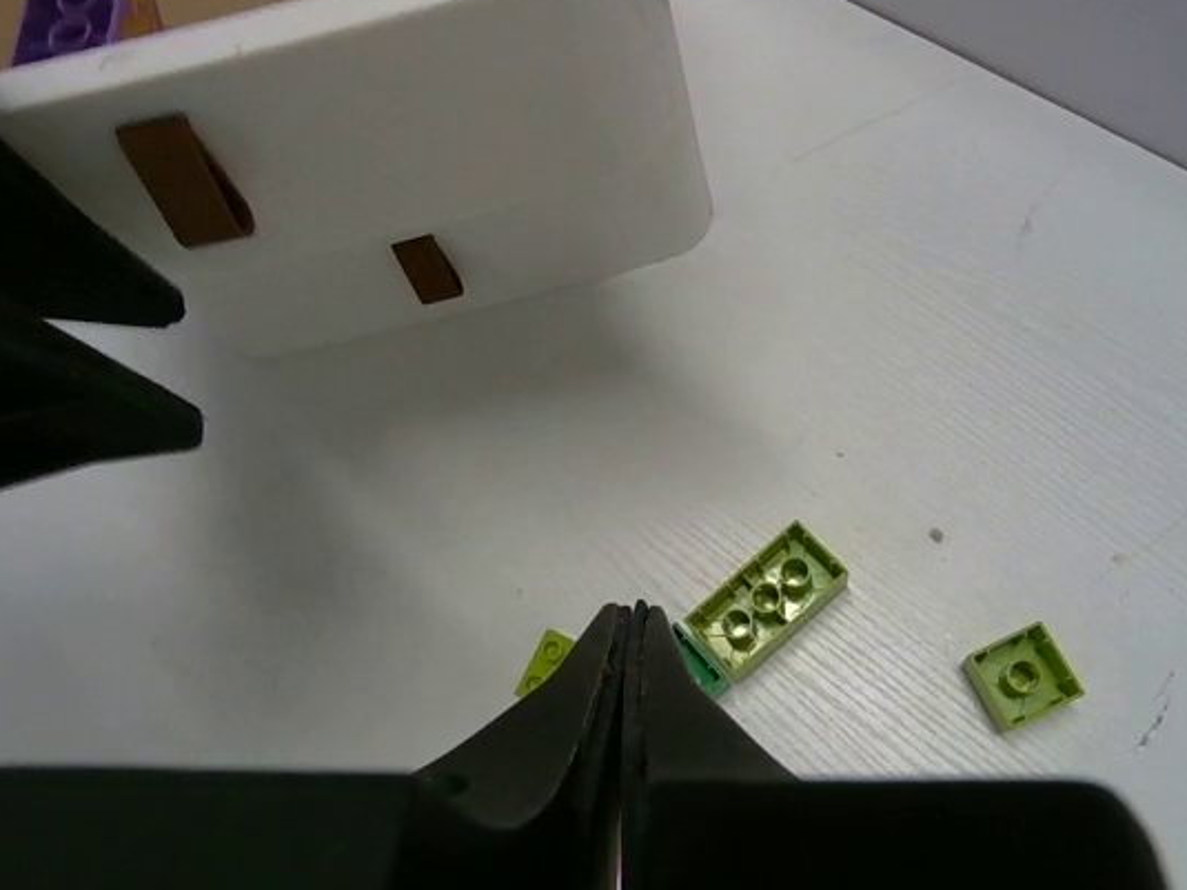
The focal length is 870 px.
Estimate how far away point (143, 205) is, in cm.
24.3
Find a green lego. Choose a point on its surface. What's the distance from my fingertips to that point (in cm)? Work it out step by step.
Where the fingertips would meet: at (633, 627), depth ≈ 14.9 cm
Green lego: at (1021, 678), depth ≈ 34.2 cm
Ahead = object depth - fingertip depth = 34.2 - 14.9 = 19.3 cm
Right of the fingertips ≈ 14.5 cm
Down from the fingertips ≈ 4.2 cm
Total distance = √(ahead² + right² + down²) = √(19.3² + 14.5² + 4.2²) = 24.5 cm
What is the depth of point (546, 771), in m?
0.080
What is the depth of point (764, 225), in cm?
44.1
